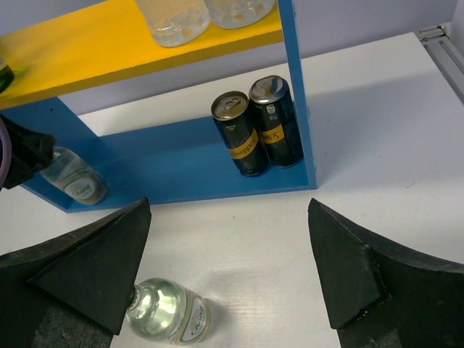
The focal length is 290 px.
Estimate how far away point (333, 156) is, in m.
0.477
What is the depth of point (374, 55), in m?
0.585
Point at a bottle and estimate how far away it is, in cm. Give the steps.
Position in the image: (68, 173)
Edge pixels: (64, 192), (85, 162)
Size in the image = sqrt((85 - 64)^2 + (192 - 162)^2) = 37 px
Real size: about 6.6 cm
Depth = focal length * real size / size in the image = 290 * 6.6 / 37 = 51.7 cm
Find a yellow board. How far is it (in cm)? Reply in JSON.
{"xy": [100, 43], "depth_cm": 33.5}
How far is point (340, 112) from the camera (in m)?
0.527
